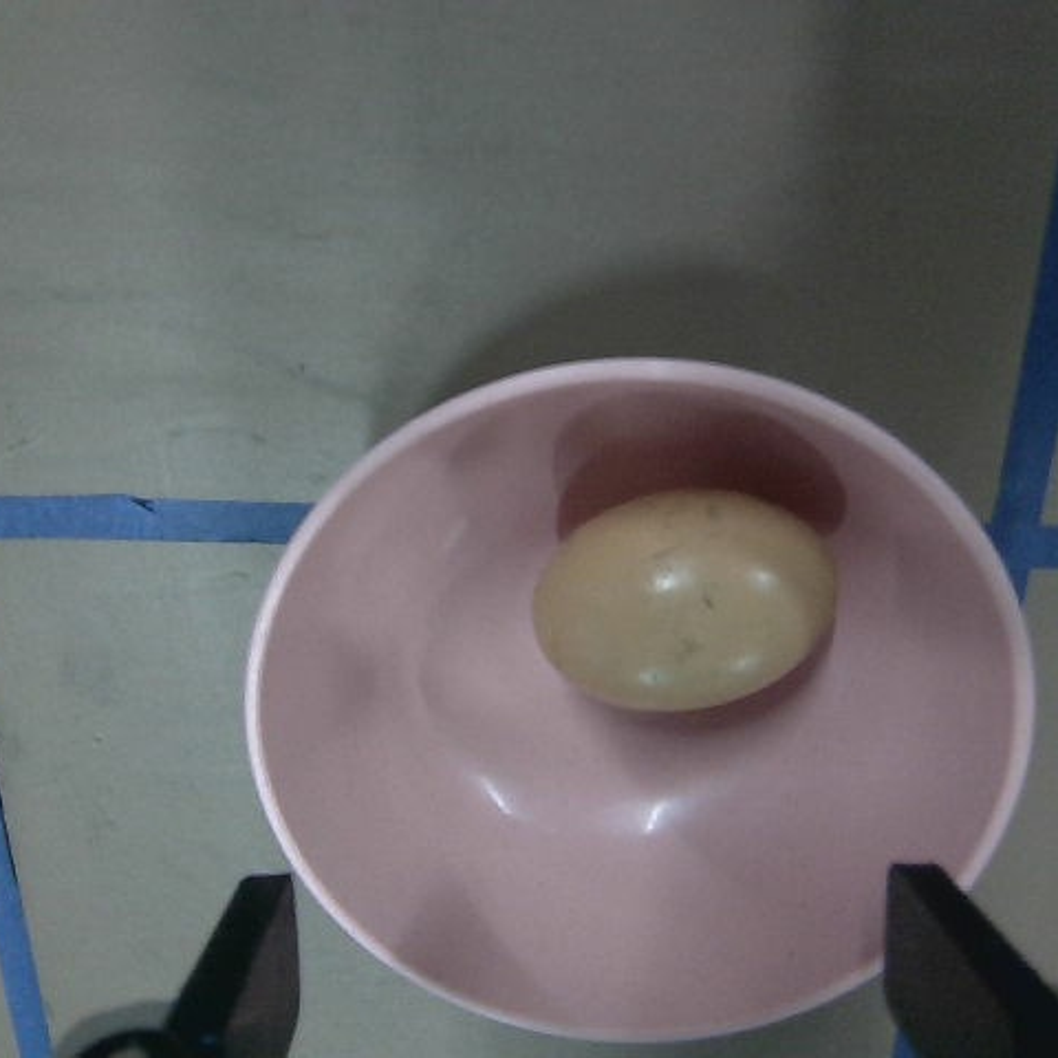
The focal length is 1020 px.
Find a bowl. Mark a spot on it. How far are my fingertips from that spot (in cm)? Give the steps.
Where the fingertips would meet: pixel (582, 898), depth ≈ 16.0 cm
Bowl: pixel (583, 869), depth ≈ 22.5 cm
Forward = object depth - fingertip depth = 22.5 - 16.0 = 6.5 cm
Right of the fingertips ≈ 0.5 cm
Down from the fingertips ≈ 1.7 cm
Straight-line distance = √(forward² + right² + down²) = √(6.5² + 0.5² + 1.7²) = 6.7 cm
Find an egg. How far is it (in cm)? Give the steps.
Pixel: (686, 596)
Edge pixels: (534, 600), (834, 600)
Apparent size = 834 - 534 = 300 px
Actual size ≈ 5.8 cm
Distance = focal length × actual size / apparent size = 1020 × 5.8 / 300 = 19.7 cm
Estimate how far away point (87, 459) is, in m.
0.23
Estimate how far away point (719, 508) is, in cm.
19.7
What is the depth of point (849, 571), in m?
0.20
